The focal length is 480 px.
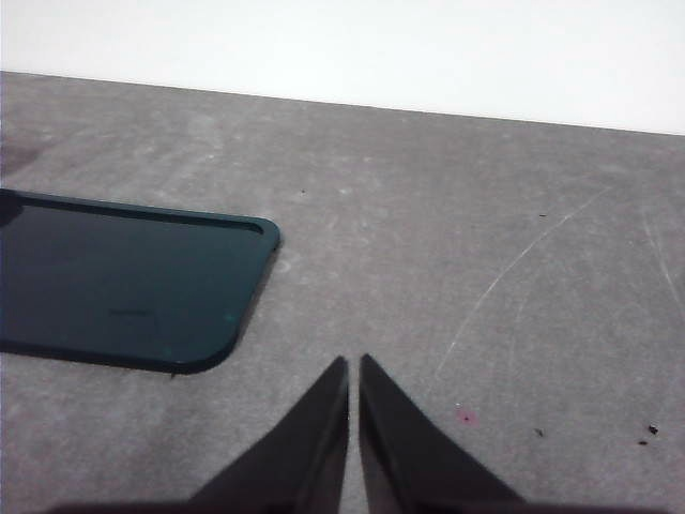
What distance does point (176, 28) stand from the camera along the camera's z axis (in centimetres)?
65.1

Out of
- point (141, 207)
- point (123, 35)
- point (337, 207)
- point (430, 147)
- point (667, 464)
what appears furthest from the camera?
point (123, 35)

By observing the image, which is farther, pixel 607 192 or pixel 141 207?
pixel 607 192

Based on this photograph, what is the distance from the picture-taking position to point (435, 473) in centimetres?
7.2

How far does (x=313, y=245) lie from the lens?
0.379m

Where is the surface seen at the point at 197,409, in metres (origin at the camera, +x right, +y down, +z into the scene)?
(-0.078, 0.078, 0.245)

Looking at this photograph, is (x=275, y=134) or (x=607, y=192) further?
(x=275, y=134)

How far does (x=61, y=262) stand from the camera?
0.333 metres

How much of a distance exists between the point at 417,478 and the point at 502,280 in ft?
0.998

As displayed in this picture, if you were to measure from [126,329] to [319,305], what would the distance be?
0.116m

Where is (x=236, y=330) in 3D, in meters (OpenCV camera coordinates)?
(-0.068, 0.044, 0.285)

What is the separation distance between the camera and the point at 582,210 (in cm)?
46.1

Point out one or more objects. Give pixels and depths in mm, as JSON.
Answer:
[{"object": "dark tray", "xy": [119, 283], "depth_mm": 319}]

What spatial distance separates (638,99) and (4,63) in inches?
34.95

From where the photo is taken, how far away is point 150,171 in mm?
464

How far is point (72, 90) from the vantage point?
64.8 cm

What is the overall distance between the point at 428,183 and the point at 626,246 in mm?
184

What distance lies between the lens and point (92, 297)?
12.01 inches
